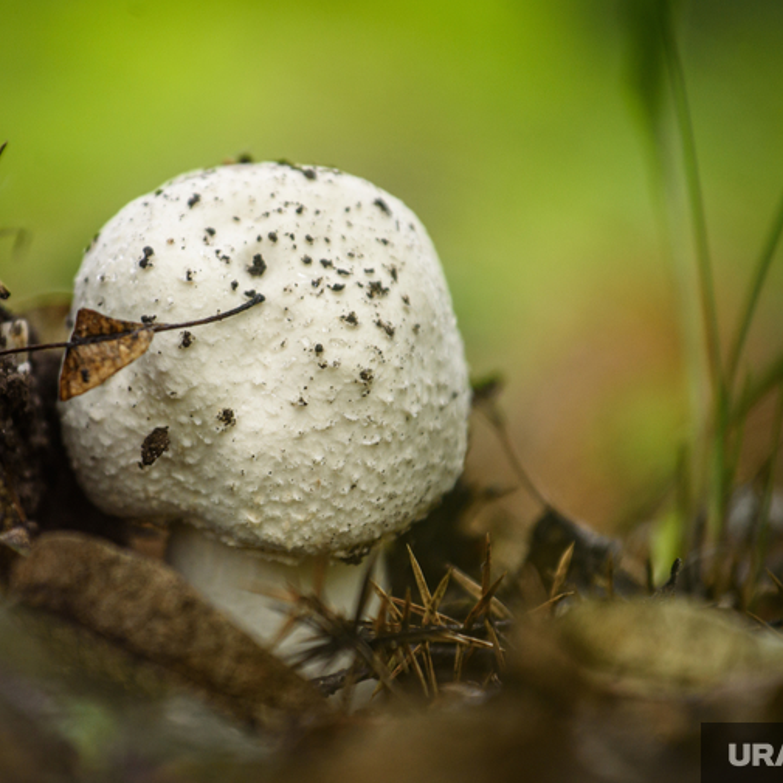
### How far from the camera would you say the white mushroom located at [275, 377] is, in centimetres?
11.5 centimeters

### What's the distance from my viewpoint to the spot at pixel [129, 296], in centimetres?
11.8 centimeters

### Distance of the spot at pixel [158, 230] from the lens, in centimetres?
12.0 centimeters

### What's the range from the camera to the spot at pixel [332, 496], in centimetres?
11.7 centimeters

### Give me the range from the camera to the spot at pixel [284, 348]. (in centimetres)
11.5 centimeters

